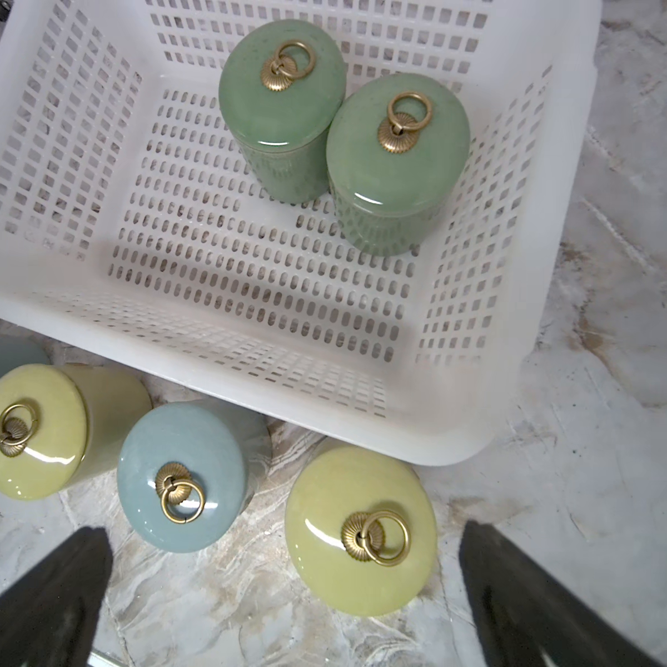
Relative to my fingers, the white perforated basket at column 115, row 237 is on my left.
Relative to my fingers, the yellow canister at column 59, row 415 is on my left.
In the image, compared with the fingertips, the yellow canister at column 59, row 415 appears higher.
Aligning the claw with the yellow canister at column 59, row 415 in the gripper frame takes 14 centimeters to the left and 6 centimeters down.
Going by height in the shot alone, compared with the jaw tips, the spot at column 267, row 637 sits lower.
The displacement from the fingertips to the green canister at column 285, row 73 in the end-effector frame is 0 centimeters to the left, 12 centimeters up and 19 centimeters forward.
